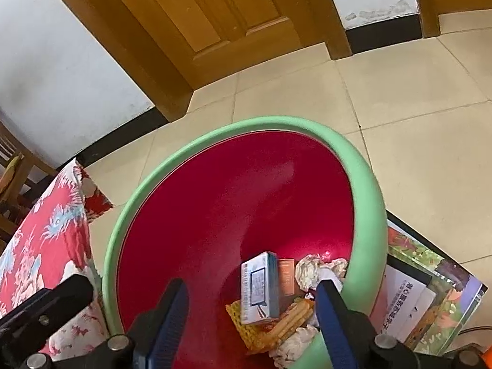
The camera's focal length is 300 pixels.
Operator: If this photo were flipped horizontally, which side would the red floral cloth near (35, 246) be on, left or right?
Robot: right
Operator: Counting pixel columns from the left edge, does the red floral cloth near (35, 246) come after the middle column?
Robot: no
